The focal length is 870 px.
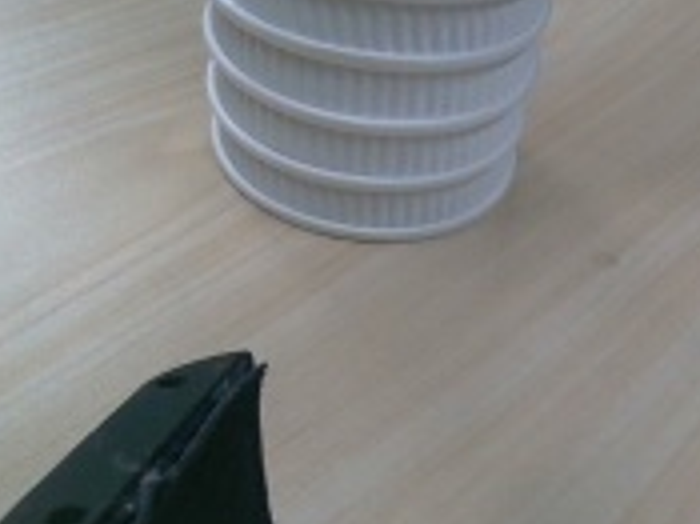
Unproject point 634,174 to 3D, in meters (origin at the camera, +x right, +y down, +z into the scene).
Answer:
(0.080, -0.025, 0.238)

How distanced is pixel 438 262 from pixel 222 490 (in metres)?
0.126

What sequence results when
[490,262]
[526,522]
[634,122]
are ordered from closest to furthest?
[526,522] < [490,262] < [634,122]

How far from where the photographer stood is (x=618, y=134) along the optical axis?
0.828 ft

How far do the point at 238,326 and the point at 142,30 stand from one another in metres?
0.122

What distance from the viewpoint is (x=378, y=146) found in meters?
0.192

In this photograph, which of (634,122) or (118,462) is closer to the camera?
(118,462)

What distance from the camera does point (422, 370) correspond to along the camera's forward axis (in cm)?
18.2

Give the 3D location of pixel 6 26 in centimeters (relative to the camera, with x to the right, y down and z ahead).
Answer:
(-9.4, -6.5, 26.7)

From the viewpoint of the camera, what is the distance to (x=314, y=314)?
7.58 inches

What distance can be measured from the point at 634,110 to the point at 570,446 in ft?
0.436

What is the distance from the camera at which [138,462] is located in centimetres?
7.6

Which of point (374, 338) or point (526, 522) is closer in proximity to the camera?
point (526, 522)

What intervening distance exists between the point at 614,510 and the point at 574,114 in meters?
0.137

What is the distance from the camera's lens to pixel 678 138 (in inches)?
9.99

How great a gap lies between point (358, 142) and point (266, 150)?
0.89 inches

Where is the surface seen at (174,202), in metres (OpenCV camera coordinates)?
(-0.040, -0.014, 0.217)

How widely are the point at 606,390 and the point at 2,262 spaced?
0.432 ft

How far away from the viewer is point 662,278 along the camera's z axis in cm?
20.8

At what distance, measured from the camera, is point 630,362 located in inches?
7.34

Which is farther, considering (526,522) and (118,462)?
(526,522)

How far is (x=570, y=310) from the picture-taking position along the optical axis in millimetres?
197

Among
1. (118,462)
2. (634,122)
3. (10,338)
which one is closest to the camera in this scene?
(118,462)
